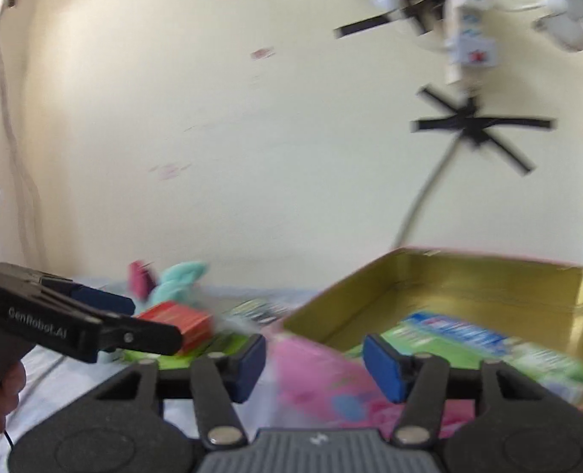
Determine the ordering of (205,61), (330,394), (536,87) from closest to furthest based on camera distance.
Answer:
(330,394), (536,87), (205,61)

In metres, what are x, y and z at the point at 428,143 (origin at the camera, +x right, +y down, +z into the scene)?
(0.190, -0.136, 0.409)

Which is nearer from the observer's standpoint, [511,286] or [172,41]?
[511,286]

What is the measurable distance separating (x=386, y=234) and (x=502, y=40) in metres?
0.364

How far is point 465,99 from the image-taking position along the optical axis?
373 millimetres

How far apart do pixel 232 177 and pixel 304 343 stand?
0.364 m

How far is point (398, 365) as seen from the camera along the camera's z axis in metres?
0.094

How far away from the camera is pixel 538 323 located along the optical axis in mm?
299

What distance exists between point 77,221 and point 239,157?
1.591 feet

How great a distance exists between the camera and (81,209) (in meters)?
0.650

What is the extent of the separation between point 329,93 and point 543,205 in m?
0.364

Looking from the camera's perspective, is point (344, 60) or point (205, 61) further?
point (205, 61)

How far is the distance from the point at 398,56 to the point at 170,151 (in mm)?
410

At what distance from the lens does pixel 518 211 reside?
38.6 centimetres

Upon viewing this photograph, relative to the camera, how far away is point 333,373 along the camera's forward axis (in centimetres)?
19.0

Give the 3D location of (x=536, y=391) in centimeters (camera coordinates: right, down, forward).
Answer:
(6.4, 3.9, 5.7)

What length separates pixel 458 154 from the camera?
0.400m

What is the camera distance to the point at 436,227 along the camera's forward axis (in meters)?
0.433

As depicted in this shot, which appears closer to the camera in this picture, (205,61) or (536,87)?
(536,87)

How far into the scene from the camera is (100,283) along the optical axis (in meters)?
0.622

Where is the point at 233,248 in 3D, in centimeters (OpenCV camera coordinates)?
(-10.0, 2.0, 54.4)

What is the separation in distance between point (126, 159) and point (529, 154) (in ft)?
2.321

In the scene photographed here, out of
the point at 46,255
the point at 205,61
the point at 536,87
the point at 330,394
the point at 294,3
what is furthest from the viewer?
the point at 46,255
